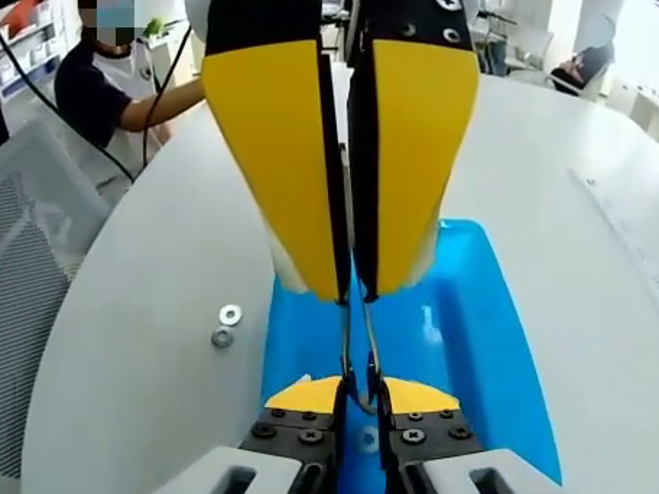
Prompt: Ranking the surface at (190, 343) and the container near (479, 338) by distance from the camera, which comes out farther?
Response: the surface at (190, 343)

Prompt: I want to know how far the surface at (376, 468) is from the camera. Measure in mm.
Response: approx. 126 mm

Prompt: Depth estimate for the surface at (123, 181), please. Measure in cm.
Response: approx. 67.0 cm

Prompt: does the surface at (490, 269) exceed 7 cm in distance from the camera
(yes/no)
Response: yes

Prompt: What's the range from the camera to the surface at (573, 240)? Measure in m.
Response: approx. 0.226 m

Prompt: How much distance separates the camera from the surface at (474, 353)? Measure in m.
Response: approx. 0.159 m

